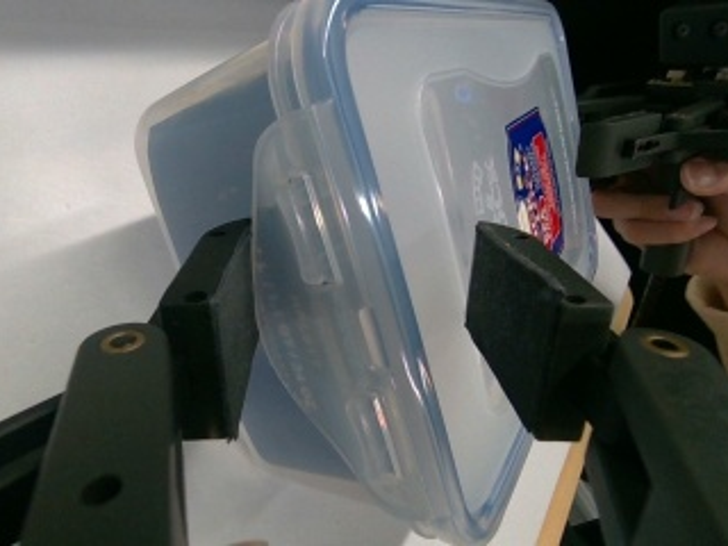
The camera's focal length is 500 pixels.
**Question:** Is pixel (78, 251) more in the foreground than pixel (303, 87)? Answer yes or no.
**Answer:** no

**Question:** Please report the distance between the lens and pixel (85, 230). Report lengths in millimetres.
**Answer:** 143

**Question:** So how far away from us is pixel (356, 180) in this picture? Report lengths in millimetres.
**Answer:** 91

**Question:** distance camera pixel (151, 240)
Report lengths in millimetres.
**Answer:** 156

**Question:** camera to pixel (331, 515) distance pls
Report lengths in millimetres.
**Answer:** 156

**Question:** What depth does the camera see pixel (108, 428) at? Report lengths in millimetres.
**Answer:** 57

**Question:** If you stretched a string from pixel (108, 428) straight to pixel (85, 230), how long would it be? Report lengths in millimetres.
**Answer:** 106

